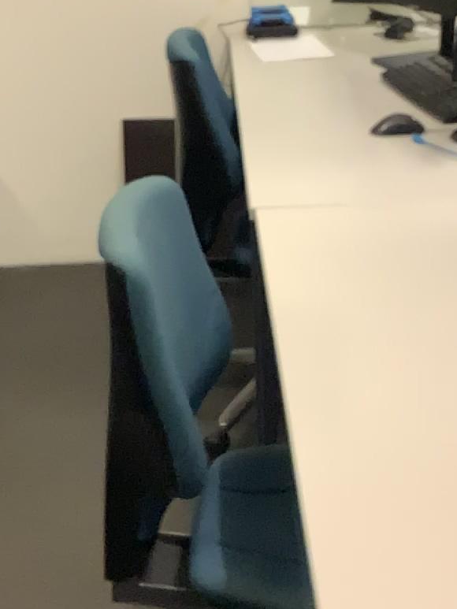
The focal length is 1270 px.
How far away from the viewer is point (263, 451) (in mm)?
2120

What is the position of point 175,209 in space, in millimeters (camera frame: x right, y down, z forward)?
(-77, -136, 1821)

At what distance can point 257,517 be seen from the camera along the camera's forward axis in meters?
1.87

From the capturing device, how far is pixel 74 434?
306cm

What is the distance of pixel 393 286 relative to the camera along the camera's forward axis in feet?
6.45

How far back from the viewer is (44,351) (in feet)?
11.4

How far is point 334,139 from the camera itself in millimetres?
2712

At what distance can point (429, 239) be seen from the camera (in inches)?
84.7

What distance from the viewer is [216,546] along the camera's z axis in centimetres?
180

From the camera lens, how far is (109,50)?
12.5ft
